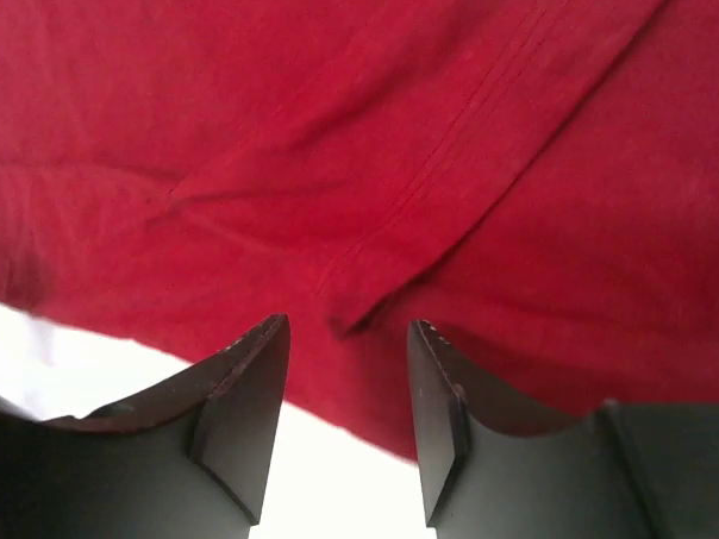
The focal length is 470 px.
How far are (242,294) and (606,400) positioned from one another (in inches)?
6.12

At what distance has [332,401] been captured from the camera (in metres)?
0.199

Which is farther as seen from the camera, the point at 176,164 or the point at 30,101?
the point at 30,101

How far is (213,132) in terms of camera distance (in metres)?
0.208

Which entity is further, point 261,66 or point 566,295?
point 261,66

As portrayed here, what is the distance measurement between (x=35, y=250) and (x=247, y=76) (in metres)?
0.258

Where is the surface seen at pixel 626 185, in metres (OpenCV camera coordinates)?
(0.072, -0.023, 0.123)

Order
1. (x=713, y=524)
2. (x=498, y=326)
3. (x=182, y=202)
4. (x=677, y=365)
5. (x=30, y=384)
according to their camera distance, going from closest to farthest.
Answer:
(x=713, y=524) → (x=677, y=365) → (x=498, y=326) → (x=182, y=202) → (x=30, y=384)

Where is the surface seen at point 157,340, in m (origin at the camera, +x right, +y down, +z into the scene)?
(-0.116, 0.041, 0.269)

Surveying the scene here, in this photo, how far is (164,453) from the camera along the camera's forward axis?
0.060 meters

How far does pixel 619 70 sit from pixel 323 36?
0.097 m

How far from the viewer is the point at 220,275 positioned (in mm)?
226

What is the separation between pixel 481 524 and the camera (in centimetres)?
6.7

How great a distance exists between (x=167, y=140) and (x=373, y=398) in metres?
0.157

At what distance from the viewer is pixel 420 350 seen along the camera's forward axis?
120 mm

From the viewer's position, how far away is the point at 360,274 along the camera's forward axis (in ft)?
0.571

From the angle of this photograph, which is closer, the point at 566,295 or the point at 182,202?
the point at 566,295

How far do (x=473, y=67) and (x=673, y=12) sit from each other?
0.049 metres

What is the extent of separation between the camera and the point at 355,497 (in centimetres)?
21.3

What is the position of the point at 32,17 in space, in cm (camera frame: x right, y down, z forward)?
(-18.8, -14.5, 27.2)

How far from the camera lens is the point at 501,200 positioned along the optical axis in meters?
0.142

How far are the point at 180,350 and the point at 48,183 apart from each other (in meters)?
0.156

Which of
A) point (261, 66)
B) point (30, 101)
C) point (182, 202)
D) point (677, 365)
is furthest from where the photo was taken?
point (30, 101)
